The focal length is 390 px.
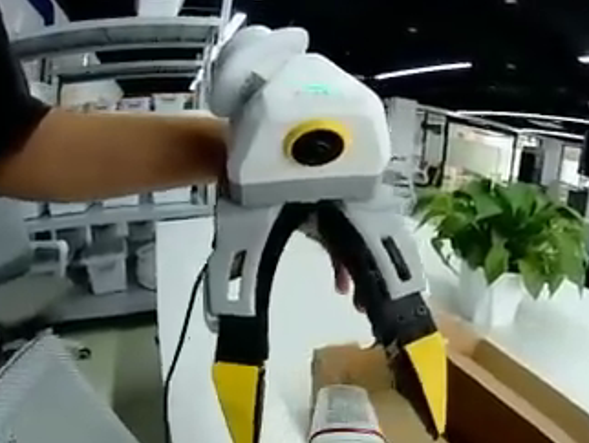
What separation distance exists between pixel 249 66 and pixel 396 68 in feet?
20.54

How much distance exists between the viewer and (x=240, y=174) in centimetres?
17.6

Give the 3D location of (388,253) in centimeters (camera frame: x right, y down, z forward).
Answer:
(4.8, 1.6, 19.1)

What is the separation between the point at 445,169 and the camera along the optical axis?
6.18 metres

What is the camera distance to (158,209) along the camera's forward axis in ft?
7.08

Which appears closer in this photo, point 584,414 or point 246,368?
point 246,368

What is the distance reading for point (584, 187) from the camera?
4669mm

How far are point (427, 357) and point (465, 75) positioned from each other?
6335mm

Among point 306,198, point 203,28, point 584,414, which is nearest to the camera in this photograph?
point 306,198

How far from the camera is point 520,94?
5.30m

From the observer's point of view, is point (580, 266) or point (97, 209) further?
point (97, 209)

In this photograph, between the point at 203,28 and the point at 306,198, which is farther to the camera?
the point at 203,28

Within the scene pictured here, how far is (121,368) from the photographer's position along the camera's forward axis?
69.40 inches

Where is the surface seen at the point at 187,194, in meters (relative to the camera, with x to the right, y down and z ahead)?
(-0.656, -0.174, 2.306)

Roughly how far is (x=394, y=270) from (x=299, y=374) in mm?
421

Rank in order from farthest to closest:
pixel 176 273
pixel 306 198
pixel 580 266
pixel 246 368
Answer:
pixel 176 273 → pixel 580 266 → pixel 306 198 → pixel 246 368

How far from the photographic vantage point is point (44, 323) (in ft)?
6.34

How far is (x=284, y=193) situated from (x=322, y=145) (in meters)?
0.03

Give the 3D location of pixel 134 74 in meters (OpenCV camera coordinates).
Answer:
(-1.526, -1.413, 3.238)

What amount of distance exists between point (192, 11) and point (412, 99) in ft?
13.43

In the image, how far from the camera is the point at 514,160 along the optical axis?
5.58 m

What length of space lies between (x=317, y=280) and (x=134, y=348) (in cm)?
151.9

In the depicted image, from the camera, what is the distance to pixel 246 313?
175 millimetres
